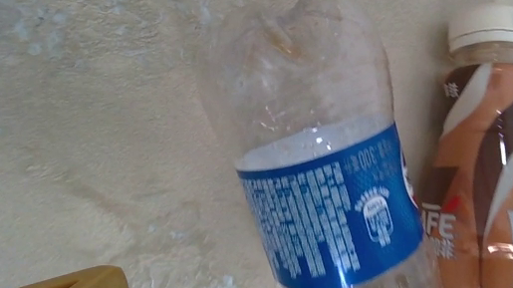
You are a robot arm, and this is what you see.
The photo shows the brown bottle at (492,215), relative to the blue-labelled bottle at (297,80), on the right.
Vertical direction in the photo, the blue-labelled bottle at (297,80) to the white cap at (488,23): up.
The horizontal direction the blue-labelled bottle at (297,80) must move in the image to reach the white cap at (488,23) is right.
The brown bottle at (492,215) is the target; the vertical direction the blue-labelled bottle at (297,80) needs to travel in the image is down.
